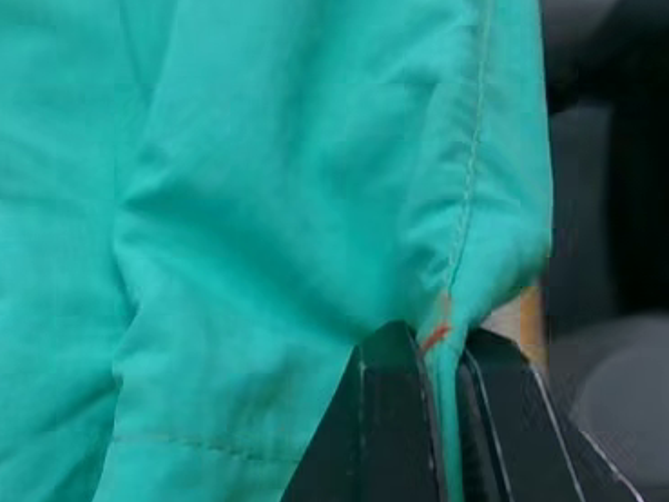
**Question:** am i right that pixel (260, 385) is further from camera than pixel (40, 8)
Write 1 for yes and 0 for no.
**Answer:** 0

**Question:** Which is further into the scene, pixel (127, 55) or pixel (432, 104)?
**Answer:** pixel (127, 55)

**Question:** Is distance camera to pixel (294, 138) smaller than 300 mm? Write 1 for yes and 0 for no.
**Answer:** 1

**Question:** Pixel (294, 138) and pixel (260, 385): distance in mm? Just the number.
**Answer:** 38

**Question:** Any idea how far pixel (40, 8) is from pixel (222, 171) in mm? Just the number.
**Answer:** 46

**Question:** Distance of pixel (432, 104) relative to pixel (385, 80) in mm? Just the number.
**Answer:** 10

